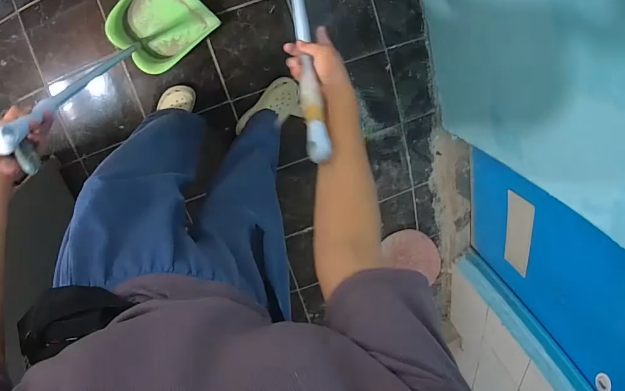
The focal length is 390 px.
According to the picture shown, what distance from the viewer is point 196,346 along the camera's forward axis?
0.271 m

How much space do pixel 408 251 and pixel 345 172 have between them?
1.414 metres

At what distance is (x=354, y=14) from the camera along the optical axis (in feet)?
4.119

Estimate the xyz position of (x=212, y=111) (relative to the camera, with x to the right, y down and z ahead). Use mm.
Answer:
(-342, -288, 1278)

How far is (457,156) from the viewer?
5.147 ft

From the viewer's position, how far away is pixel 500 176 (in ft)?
4.431

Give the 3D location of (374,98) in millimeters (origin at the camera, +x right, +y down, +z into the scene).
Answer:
(239, -358, 1419)

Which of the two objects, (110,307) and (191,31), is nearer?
(110,307)

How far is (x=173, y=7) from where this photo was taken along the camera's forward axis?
1.020 meters

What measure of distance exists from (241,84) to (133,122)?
39.7 centimetres

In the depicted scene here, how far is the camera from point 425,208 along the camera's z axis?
5.613 feet

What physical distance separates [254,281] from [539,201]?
3.344 feet

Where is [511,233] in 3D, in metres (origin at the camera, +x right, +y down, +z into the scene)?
(0.801, 0.168, 1.400)

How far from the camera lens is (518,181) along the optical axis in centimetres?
124.1

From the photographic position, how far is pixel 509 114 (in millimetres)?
1046

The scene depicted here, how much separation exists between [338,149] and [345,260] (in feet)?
0.485

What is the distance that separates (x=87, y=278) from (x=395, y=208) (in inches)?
54.79

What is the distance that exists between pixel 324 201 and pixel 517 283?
4.219 ft

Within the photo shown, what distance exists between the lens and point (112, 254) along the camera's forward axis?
450 millimetres
